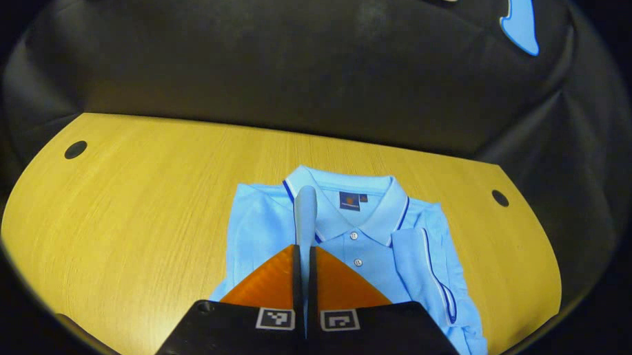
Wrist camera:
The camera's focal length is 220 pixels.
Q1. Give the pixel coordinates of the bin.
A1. No bin in view, so I can't say.

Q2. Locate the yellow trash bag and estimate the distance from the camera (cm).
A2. There isn't a yellow trash bag in this view.

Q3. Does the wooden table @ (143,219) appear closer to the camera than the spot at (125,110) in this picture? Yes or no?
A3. yes

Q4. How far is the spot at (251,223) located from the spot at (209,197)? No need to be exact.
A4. It comes to 7cm.

